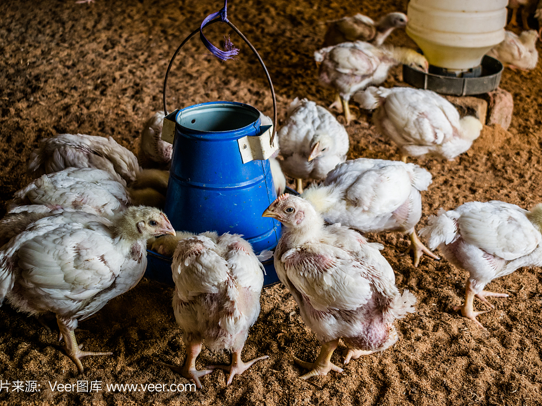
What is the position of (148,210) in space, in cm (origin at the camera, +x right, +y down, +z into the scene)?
(-61, 4, 229)

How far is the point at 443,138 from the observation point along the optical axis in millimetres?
3666

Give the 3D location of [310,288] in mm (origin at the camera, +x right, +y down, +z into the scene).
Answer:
(184, 403, 2133)

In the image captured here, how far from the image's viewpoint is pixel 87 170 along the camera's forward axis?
2861 mm

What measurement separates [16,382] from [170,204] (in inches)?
46.2

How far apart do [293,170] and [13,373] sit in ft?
7.39

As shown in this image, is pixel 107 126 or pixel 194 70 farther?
pixel 194 70

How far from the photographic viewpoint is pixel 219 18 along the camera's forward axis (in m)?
2.35

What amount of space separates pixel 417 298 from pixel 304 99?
1.93 meters

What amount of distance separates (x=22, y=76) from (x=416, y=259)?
4.55 meters

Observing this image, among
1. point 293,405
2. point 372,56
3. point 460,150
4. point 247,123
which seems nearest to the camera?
point 293,405

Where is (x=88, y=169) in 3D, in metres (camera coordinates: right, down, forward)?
(-1.15, -0.21, 2.87)

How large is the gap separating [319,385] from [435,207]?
196 centimetres

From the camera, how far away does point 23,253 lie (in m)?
2.11

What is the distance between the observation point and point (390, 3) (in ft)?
26.6

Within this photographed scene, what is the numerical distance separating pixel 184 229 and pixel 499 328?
1.94 meters

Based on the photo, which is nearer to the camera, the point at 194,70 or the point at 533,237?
the point at 533,237

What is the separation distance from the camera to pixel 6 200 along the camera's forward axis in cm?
339

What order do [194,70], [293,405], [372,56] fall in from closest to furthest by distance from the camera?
1. [293,405]
2. [372,56]
3. [194,70]

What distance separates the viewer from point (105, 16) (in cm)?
678

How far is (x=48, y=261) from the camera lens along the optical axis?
208 centimetres

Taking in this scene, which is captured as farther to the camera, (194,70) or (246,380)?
(194,70)

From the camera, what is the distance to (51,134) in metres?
4.21
